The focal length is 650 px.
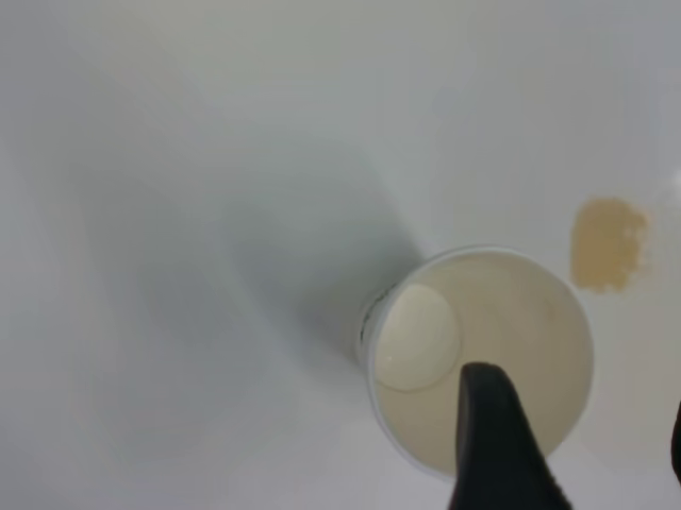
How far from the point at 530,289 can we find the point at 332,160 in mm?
129

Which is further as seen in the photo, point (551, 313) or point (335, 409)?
point (335, 409)

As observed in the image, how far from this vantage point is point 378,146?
1.183 ft

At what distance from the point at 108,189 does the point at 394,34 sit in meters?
0.175

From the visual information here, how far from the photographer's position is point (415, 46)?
365 mm

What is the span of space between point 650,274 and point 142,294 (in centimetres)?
29.2

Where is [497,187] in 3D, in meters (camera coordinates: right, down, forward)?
(0.086, -0.043, 0.373)

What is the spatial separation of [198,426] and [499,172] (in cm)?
21.7

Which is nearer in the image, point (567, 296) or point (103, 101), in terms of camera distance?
point (567, 296)

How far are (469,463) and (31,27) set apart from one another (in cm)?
32.9

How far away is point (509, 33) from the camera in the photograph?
0.376 m

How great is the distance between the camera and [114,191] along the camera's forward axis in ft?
1.097

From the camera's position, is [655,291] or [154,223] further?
[655,291]

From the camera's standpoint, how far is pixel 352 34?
14.11 inches

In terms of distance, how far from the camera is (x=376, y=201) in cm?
36.0

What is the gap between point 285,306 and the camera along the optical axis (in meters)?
0.352

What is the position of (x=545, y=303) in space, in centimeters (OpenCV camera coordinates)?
(8.6, 1.8, 28.6)

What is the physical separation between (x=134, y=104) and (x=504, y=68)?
0.672ft

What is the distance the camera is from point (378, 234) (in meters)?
0.360

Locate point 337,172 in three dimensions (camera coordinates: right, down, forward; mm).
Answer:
(-5, -49, 356)

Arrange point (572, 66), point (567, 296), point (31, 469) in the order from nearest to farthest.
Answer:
point (567, 296)
point (31, 469)
point (572, 66)

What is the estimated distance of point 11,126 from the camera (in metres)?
0.326

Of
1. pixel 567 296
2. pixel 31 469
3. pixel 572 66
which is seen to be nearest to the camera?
pixel 567 296
